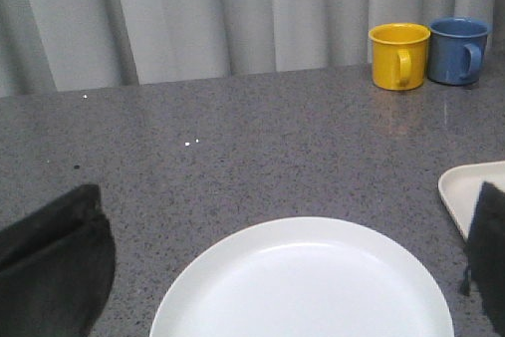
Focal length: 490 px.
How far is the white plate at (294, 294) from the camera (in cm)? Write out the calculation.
Physical size ~ 18.4 cm
Edges: (165, 295), (441, 295)
Size in pixels = 441 - 165 = 276 px
Depth = focal length * physical size / size in pixels = 490 * 18.4 / 276 = 32.7 cm
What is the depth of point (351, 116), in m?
0.578
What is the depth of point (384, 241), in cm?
36.5
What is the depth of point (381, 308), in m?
0.335
